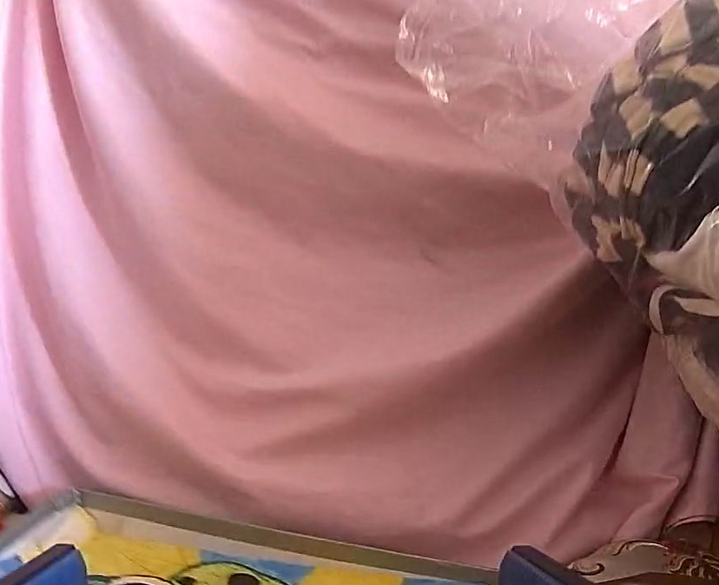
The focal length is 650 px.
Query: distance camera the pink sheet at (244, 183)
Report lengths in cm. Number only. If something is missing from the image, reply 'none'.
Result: 55.9
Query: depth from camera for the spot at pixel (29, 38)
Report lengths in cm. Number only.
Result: 58.2
